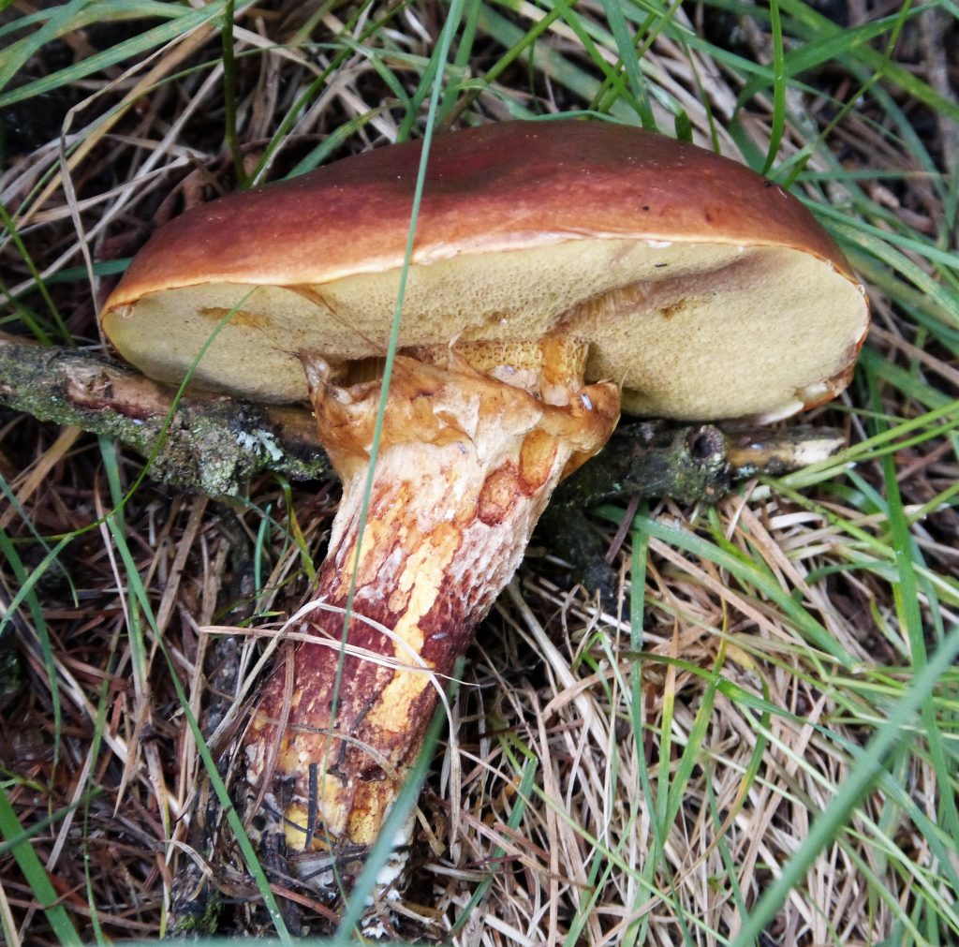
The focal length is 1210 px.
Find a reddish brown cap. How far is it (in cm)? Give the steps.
Position in the image: (511, 271)
Opposite edges: (131, 265), (850, 276)
Apparent span = √((850 - 131)² + (276 - 265)²) = 719 px
Physical span ≈ 8.8 cm
Distance = focal length × physical span / apparent span = 1210 × 8.8 / 719 = 14.8 cm
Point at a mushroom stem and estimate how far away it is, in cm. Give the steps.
Position in the image: (407, 583)
Opposite edges: (292, 874), (523, 348)
Apparent span = √((523 - 292)² + (874 - 348)²) = 574 px
Physical span ≈ 7.8 cm
Distance = focal length × physical span / apparent span = 1210 × 7.8 / 574 = 16.4 cm
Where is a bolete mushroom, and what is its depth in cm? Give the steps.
Position in the image: (471, 392)
Opposite edges: (246, 760), (684, 144)
Apparent span = √((684 - 246)² + (760 - 144)²) = 756 px
Physical span ≈ 10.0 cm
Distance = focal length × physical span / apparent span = 1210 × 10.0 / 756 = 16.0 cm
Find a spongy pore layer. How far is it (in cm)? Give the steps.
Position in the image: (535, 292)
Opposite edges: (104, 321), (863, 321)
Apparent span = 863 - 104 = 759 px
Physical span ≈ 10.1 cm
Distance = focal length × physical span / apparent span = 1210 × 10.1 / 759 = 16.1 cm
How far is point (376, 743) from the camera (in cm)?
16.0
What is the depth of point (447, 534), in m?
0.16
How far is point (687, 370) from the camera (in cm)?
18.3
